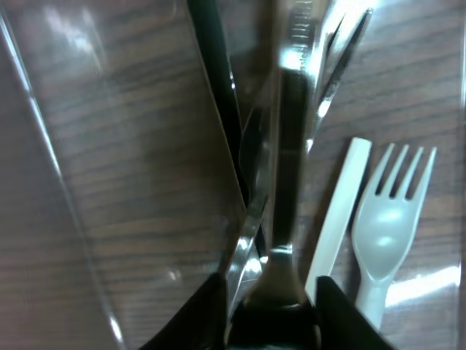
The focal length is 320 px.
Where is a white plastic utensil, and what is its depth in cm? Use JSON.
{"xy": [386, 213], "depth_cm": 13.3}
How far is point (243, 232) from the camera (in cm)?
13.4
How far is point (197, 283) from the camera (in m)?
0.144
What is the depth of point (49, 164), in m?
0.127
